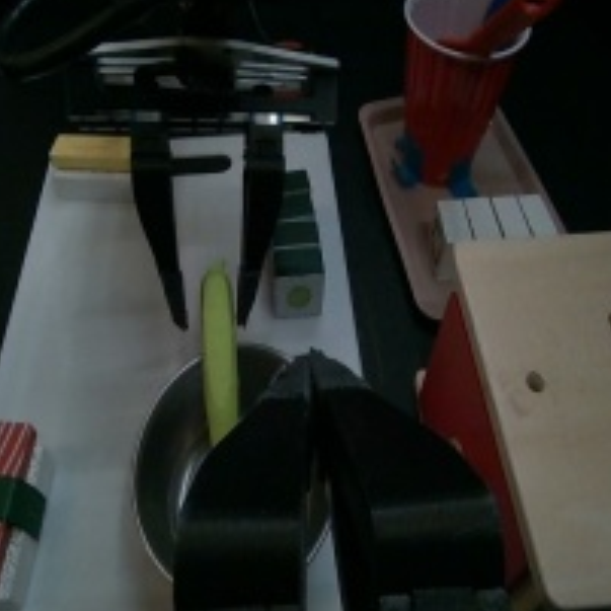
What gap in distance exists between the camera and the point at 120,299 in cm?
38.3

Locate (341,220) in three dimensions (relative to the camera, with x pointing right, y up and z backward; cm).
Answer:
(3.3, 5.8, -43.9)

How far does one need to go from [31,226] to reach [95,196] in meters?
0.060

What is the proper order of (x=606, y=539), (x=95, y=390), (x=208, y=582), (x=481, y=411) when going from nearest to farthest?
(x=208, y=582)
(x=606, y=539)
(x=481, y=411)
(x=95, y=390)

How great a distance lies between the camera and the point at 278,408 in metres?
0.106

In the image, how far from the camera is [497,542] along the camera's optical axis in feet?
0.238

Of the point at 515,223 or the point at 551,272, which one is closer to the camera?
the point at 551,272

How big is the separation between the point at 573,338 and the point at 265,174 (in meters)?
0.174

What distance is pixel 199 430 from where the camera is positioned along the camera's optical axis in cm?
31.1

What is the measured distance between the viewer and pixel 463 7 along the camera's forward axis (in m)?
0.431

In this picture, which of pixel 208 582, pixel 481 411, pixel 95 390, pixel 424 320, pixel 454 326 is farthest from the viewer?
pixel 424 320

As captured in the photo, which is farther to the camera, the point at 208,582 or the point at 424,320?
the point at 424,320

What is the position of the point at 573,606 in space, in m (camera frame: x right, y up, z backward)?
(0.104, -0.088, -0.186)

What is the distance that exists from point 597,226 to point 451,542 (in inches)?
18.02

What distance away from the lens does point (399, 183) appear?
462 millimetres

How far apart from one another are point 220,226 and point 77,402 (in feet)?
0.543

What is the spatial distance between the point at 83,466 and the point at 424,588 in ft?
0.976

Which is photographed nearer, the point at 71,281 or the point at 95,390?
the point at 95,390

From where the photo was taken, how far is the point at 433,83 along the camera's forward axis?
39.1 centimetres

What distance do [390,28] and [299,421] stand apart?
0.599 m

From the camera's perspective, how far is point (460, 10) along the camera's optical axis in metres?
0.433

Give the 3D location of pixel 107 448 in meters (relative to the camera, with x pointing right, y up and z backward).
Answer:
(-0.135, -0.073, -0.320)

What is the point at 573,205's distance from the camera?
46.2cm
